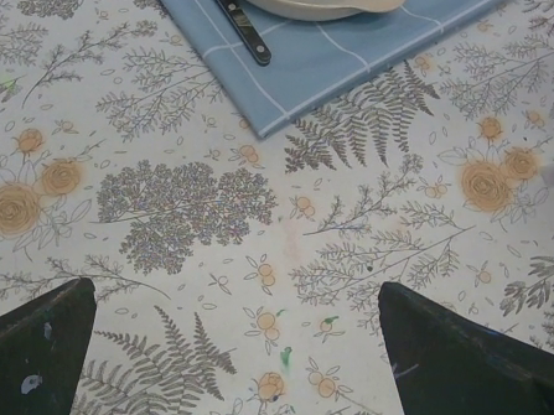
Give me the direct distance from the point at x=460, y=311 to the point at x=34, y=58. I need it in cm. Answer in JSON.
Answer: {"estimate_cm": 38.3}
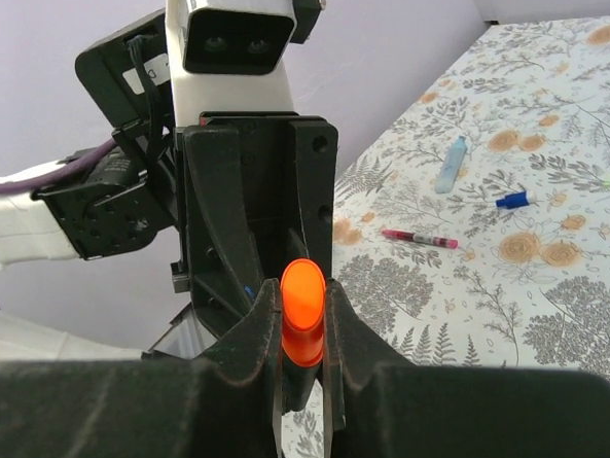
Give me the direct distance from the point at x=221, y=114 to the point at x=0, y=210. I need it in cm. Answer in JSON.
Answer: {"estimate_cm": 18.6}
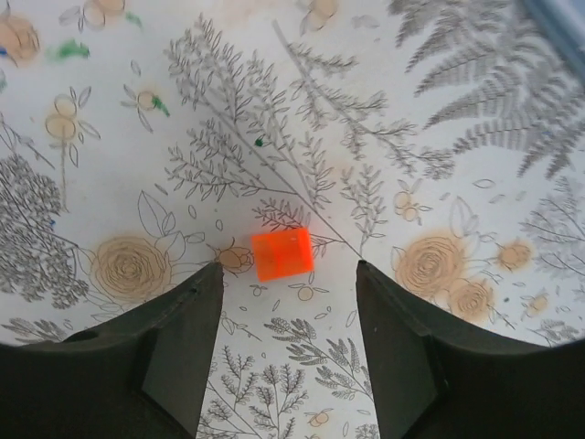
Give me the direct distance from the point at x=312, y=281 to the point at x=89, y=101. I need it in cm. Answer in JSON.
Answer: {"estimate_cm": 14.5}
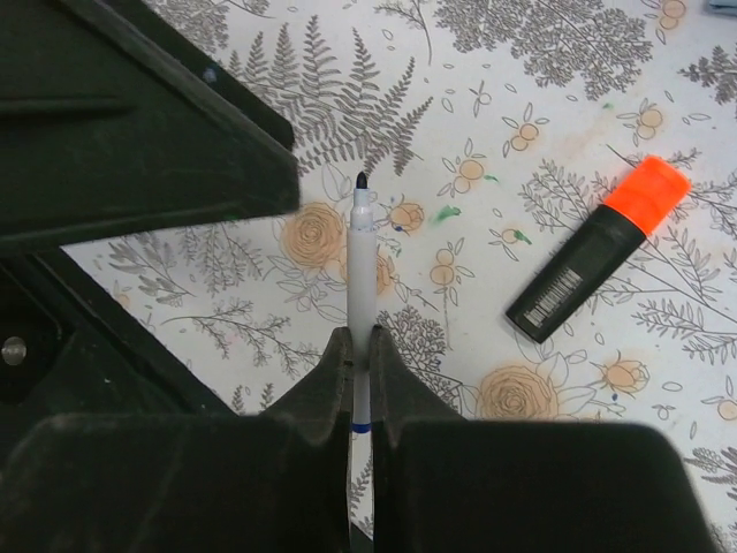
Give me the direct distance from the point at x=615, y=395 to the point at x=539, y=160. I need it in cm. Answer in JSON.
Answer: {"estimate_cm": 12.8}
